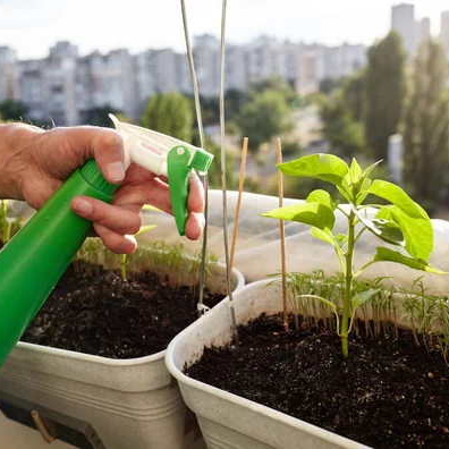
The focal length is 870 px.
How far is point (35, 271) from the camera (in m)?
0.713
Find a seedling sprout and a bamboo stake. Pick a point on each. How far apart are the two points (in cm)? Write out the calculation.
Seedling sprout: pixel (382, 225), depth ≈ 69.1 cm
Bamboo stake: pixel (282, 238), depth ≈ 81.8 cm
Offset across the image ≈ 6.5 cm
Depth offset = 81.8 - 69.1 = 12.7 cm
Total distance = √(offset across the image² + depth offset²) = √(6.5² + 12.7²) = 14.3 cm
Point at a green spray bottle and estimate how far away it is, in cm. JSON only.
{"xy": [47, 257], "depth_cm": 71.4}
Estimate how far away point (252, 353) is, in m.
0.799
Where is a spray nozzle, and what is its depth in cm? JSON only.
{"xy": [164, 162], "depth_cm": 69.6}
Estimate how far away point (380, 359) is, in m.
0.746
